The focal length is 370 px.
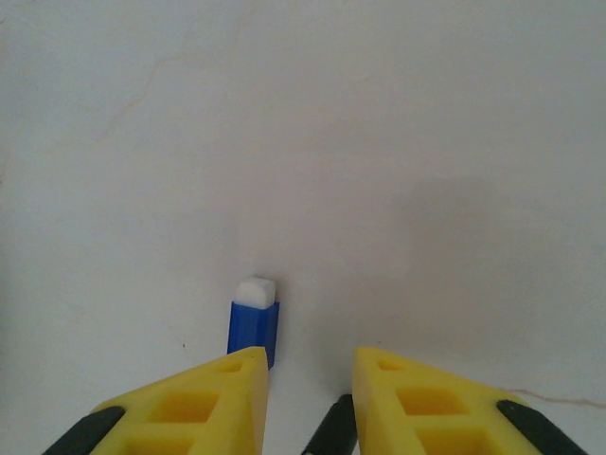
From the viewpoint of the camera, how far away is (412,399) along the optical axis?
7.1 cm

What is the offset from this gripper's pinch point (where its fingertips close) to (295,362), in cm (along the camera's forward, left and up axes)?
(3.1, 0.4, -1.0)

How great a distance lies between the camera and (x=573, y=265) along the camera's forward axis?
9.7 cm

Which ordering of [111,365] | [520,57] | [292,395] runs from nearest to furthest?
[520,57] < [292,395] < [111,365]

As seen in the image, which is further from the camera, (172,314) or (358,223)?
(172,314)

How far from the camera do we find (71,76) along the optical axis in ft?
0.507

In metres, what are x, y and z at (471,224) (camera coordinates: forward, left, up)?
(0.105, -0.048, 0.001)

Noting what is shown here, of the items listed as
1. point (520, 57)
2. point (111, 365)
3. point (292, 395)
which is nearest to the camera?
point (520, 57)

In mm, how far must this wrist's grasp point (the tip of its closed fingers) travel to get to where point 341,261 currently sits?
36

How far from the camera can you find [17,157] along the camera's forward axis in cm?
16.7

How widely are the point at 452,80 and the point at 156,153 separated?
0.105 meters

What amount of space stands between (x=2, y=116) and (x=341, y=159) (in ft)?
0.530

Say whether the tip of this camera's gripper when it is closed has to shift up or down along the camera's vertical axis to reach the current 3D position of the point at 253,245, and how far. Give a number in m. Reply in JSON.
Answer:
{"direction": "up", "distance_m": 0.028}

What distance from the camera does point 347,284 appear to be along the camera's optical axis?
0.385ft

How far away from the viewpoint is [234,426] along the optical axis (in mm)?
59

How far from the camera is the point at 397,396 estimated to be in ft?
0.221

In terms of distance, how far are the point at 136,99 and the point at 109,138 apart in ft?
0.066

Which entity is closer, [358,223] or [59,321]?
[358,223]

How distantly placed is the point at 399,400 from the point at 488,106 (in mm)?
82

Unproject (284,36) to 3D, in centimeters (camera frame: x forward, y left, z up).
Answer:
(12.2, 0.6, 6.3)

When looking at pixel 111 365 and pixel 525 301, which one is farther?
pixel 111 365

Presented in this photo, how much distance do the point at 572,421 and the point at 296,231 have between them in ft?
0.303

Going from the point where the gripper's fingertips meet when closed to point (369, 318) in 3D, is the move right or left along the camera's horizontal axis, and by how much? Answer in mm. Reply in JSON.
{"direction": "right", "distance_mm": 19}

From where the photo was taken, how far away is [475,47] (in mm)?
104

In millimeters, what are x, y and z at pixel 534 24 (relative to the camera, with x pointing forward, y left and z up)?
(99, -62, 54)

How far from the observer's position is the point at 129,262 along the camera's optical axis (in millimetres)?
147

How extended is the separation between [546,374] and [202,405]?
90 millimetres
